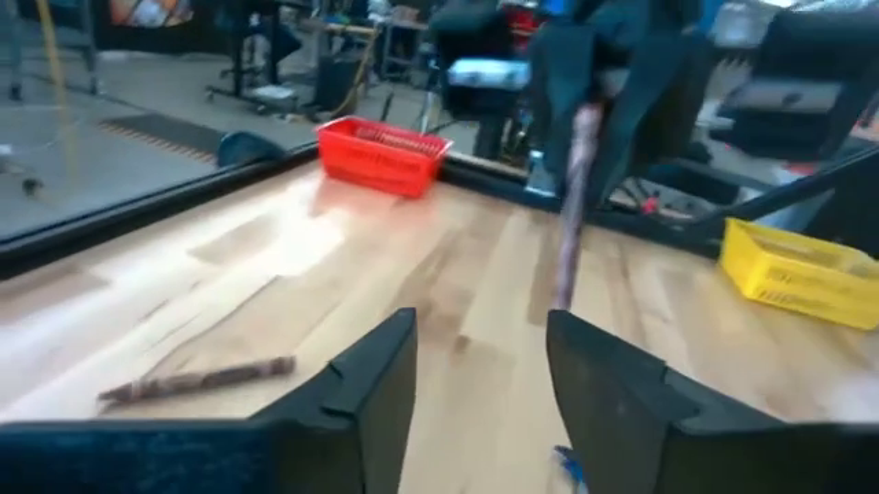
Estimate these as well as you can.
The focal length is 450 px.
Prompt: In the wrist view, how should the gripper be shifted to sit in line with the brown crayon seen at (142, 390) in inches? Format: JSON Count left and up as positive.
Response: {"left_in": 6.3, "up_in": -3.4}

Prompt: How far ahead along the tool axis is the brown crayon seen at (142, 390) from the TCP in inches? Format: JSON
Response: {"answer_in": 3.4}

